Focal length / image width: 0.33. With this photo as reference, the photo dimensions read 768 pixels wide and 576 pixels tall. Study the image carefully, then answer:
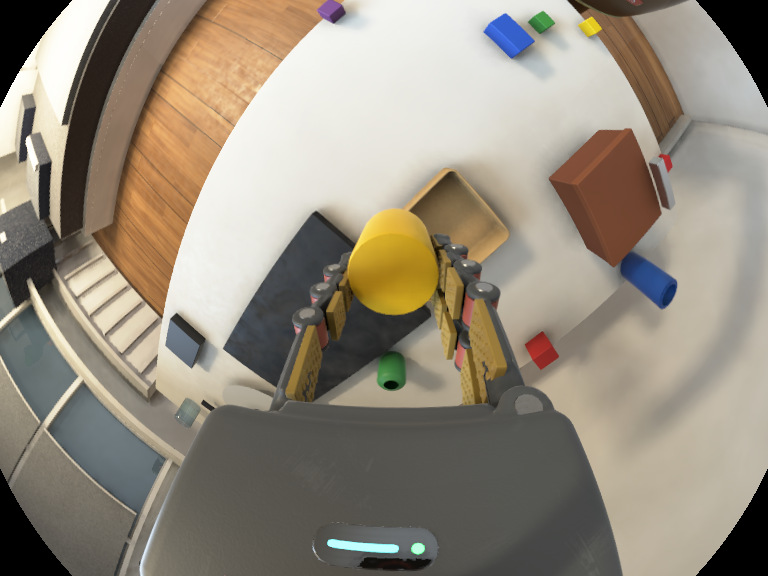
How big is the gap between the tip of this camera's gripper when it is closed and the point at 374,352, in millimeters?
342

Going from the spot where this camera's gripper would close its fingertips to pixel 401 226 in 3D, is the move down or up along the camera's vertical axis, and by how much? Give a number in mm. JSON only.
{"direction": "up", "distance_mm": 25}

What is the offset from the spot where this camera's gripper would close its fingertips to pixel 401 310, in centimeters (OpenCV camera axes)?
(0.3, 2.2, -1.8)

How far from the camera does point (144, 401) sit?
1.19m

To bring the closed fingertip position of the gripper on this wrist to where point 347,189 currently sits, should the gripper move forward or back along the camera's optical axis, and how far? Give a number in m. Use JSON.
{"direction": "forward", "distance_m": 0.193}

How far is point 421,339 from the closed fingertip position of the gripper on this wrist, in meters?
0.34

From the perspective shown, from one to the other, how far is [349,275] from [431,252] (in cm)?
4.7

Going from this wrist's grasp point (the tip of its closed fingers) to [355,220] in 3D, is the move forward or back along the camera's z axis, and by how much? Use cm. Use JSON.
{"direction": "forward", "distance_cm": 21.5}

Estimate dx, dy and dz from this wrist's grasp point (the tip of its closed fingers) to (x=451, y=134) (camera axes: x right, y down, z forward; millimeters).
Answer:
(89, -210, 142)

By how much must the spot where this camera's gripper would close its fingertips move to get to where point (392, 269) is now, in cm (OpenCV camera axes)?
(-0.3, -0.1, -3.0)

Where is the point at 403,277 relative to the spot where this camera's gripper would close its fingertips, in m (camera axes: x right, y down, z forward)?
(0.003, 0.003, -0.029)

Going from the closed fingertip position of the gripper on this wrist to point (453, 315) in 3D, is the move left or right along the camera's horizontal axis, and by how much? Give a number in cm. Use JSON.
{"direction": "right", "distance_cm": 2.4}

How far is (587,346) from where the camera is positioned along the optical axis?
74.8 cm

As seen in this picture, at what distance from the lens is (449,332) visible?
4.72 inches

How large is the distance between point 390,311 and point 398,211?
0.236 feet

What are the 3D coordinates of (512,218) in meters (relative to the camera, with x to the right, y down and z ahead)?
(0.204, -0.111, 0.362)

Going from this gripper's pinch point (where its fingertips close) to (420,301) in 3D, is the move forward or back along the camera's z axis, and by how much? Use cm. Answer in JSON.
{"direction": "back", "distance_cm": 2.2}

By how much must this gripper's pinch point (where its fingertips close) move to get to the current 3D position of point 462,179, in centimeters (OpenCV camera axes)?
(9.3, -13.1, 12.9)

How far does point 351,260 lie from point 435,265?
4.5 centimetres

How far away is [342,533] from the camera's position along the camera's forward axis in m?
0.03
